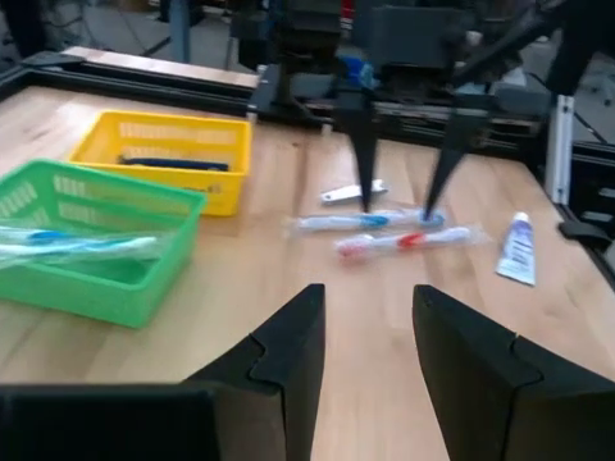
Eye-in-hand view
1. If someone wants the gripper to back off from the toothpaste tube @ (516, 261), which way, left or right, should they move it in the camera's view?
Left.
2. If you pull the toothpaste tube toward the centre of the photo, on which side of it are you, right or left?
Left.
